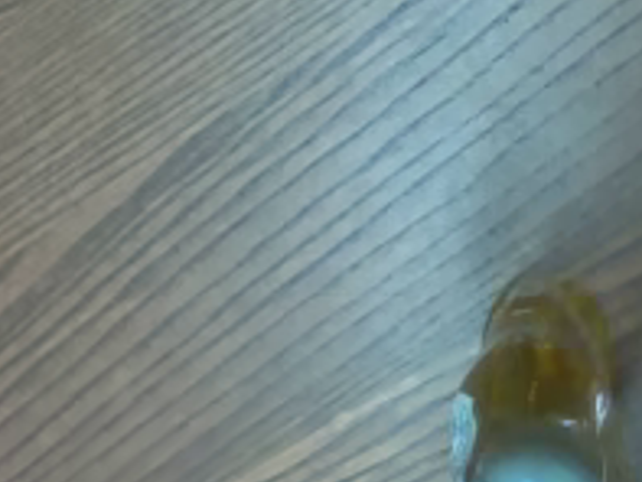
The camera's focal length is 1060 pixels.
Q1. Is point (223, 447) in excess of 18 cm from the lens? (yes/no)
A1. yes

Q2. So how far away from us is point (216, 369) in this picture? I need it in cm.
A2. The camera is 41.9 cm from point (216, 369).

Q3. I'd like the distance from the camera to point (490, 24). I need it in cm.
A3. It's about 38.1 cm away.

